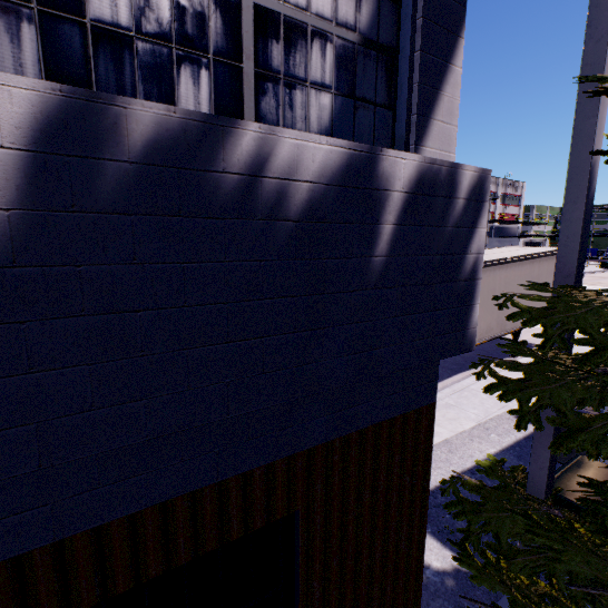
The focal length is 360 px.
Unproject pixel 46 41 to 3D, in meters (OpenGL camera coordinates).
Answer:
(-1.11, 1.13, -1.50)

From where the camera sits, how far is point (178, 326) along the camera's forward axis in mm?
1664

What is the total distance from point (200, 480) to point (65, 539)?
0.69m

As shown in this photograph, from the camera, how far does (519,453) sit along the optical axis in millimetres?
7631

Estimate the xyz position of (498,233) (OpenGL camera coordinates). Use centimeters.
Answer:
(3352, 1223, -6334)

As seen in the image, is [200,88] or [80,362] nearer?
[80,362]

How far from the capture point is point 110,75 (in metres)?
1.65

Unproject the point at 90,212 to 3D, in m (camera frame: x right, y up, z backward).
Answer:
(-0.86, 0.37, -1.40)

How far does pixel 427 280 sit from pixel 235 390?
1617mm

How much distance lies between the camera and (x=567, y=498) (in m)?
4.69

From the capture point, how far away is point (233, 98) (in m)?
1.99

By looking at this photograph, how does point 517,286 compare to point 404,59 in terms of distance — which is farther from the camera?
point 517,286

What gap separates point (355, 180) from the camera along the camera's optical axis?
7.05 feet

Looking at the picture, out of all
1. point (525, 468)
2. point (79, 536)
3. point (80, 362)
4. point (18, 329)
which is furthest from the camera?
point (525, 468)

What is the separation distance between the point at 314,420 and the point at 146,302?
147 cm

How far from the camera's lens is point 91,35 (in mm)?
1585

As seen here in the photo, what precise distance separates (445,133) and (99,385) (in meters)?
2.94

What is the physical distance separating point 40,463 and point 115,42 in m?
1.91

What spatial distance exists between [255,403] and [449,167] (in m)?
2.12

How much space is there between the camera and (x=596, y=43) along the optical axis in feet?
10.4

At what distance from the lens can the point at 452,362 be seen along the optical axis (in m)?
13.8

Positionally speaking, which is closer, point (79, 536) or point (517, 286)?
point (79, 536)

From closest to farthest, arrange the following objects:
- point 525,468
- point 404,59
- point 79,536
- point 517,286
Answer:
point 79,536, point 404,59, point 525,468, point 517,286
